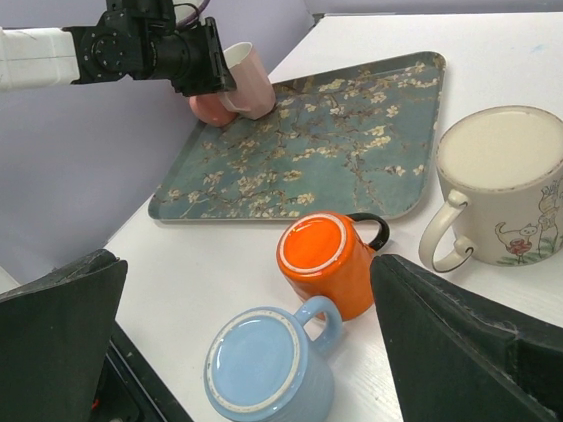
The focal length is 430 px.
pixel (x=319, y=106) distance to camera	27in
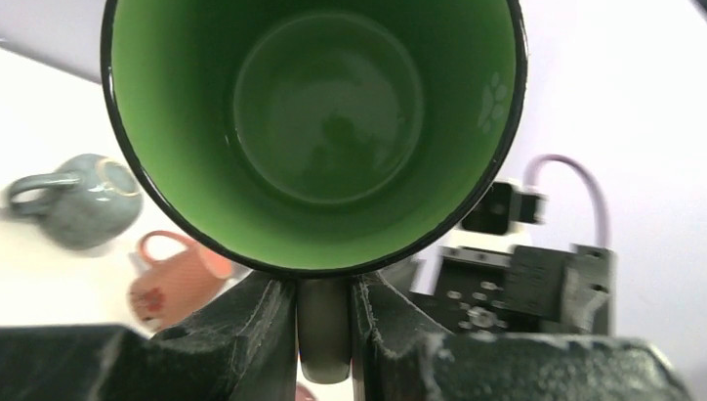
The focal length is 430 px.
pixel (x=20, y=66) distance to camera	22in
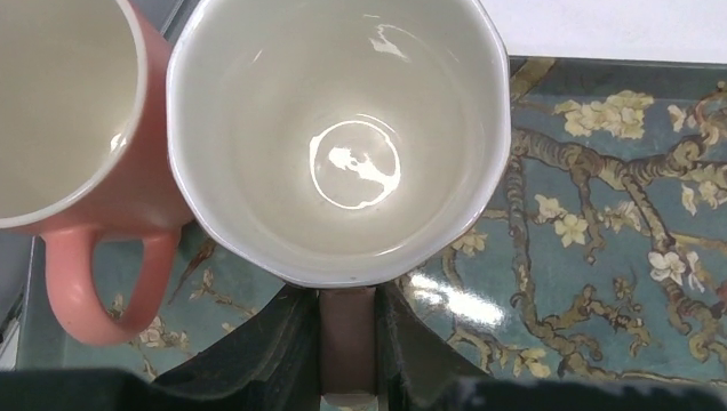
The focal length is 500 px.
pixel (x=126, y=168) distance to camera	5in
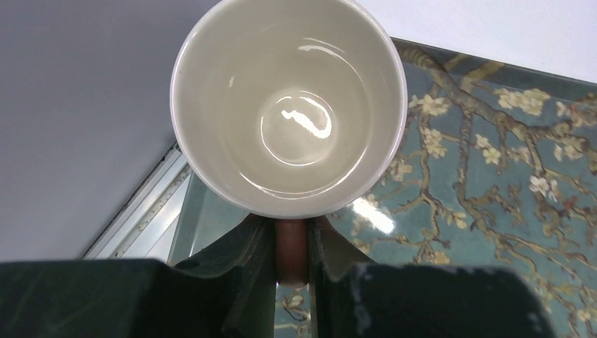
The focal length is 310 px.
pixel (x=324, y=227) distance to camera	4in
